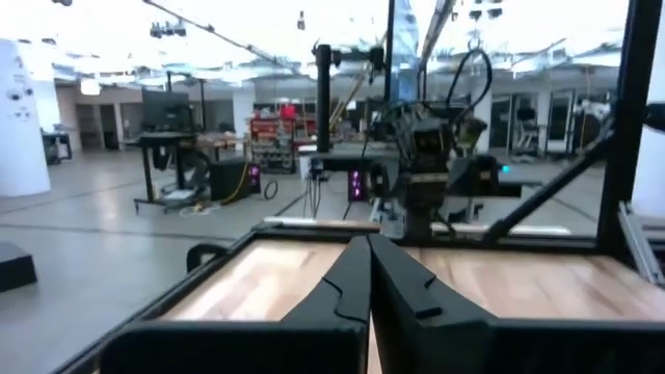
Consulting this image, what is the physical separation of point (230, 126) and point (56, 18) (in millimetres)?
2903

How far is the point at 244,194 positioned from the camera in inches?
195.78

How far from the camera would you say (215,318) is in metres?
0.462

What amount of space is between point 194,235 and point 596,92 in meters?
5.617

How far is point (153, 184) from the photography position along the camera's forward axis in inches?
198.78

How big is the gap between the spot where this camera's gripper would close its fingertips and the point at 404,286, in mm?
39

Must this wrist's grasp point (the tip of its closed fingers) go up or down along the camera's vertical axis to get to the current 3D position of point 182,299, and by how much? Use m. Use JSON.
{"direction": "down", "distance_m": 0.148}

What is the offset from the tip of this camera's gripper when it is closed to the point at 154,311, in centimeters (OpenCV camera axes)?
(-26.1, 14.8, 35.2)

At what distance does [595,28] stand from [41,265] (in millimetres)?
6886

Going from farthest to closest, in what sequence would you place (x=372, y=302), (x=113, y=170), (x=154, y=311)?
(x=113, y=170) > (x=154, y=311) > (x=372, y=302)

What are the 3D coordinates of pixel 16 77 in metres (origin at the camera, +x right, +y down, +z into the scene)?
(-4.316, -1.525, 4.505)

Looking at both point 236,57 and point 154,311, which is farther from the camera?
point 236,57

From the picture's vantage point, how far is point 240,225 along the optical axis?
152.73 inches

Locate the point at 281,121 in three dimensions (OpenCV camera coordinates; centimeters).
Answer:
(-82.5, -104.5, 508.4)

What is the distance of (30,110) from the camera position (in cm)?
464.3

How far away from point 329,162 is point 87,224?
4.006 metres

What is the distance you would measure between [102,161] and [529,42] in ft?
23.611

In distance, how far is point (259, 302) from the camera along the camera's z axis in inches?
19.77

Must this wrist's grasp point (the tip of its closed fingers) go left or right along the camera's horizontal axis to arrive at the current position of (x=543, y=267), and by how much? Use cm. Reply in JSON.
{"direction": "right", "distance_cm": 36.7}

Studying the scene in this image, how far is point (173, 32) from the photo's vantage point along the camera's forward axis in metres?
5.090

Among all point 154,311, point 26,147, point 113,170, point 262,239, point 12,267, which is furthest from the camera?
point 113,170

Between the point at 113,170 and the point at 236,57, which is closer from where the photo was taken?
the point at 236,57

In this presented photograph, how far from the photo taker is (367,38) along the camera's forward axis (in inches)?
192.71

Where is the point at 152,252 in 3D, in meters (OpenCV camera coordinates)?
(-1.716, 0.586, 3.128)

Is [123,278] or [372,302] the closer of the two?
[372,302]

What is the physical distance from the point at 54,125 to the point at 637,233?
719.4 centimetres

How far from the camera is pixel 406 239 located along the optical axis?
28.46 inches
